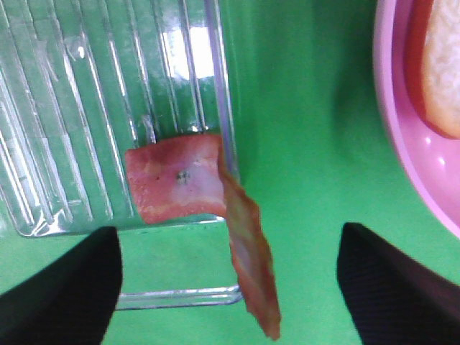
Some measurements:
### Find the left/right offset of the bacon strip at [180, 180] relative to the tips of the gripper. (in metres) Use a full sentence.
Relative to the jaws, the side-to-side position of the bacon strip at [180, 180] is 0.022 metres left.

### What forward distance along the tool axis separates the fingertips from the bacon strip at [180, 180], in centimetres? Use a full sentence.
The forward distance from the fingertips along the gripper's axis to the bacon strip at [180, 180] is 5.6 centimetres.

